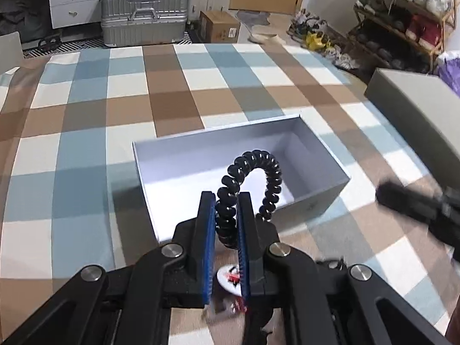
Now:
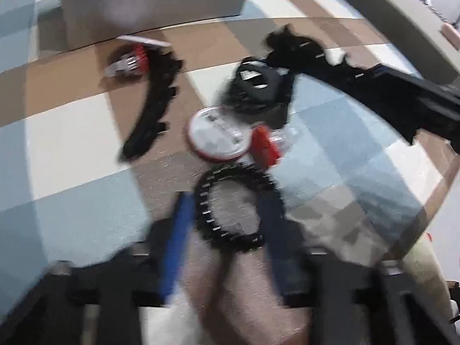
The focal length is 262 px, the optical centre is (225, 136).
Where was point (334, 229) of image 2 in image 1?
out of view
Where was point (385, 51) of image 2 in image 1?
hidden
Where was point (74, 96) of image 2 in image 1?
[177, 328]
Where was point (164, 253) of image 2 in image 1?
on the gripper
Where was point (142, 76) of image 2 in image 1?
[238, 310]
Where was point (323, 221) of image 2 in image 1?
out of view
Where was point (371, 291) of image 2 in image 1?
on the gripper
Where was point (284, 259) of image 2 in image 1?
on the gripper
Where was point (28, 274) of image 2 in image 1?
out of view
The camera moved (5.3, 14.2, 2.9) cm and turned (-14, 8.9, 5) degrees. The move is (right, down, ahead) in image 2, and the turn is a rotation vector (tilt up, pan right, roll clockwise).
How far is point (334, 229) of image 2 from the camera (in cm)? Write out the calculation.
In image 1: out of view, so can't triangulate
Estimated depth ~ 14.9 cm
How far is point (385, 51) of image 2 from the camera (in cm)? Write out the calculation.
In image 1: hidden, so can't triangulate
Estimated depth ~ 31.8 cm
